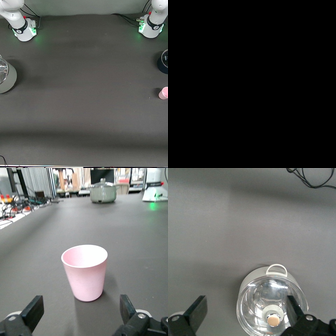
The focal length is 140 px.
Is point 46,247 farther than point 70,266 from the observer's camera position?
Yes

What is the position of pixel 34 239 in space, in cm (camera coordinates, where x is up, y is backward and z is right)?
(4.7, -54.0, -19.4)

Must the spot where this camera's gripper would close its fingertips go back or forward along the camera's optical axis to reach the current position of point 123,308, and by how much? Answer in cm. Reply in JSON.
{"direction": "back", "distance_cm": 3.1}

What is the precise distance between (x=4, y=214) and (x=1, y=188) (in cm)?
164.2

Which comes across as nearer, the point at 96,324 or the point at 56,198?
the point at 96,324

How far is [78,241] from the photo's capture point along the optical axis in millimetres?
485

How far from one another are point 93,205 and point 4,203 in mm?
1198

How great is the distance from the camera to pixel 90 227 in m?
0.625

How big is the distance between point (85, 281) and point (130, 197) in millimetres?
1493

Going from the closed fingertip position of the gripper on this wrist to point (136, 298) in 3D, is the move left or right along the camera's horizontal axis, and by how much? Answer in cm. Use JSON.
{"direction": "right", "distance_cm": 9.4}

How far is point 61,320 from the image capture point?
0.213 m

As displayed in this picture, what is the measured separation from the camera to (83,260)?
0.262 metres

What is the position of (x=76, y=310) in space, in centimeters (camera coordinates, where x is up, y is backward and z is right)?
(-9.8, -22.8, -1.3)

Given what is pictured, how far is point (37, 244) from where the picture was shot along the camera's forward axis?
1.629 ft

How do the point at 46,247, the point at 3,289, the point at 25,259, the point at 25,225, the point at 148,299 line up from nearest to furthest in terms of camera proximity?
the point at 148,299 → the point at 3,289 → the point at 25,259 → the point at 46,247 → the point at 25,225

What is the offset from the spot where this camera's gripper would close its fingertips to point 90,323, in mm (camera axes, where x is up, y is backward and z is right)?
(-44, -39, 11)

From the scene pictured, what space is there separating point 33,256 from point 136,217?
56.7cm

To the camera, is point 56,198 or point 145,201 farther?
point 56,198

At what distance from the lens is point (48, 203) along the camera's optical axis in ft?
4.770

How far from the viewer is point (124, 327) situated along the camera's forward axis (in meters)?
0.086

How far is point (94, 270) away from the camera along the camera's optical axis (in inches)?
7.84

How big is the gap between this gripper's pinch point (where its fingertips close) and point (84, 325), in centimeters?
5.9

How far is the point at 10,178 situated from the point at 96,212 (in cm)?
78.6

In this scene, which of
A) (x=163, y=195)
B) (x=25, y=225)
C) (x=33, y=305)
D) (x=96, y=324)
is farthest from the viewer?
(x=163, y=195)

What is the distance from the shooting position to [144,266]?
0.318 m

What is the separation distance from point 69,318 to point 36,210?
109.0cm

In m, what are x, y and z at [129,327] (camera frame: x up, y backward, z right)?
(-0.049, -0.085, 0.029)
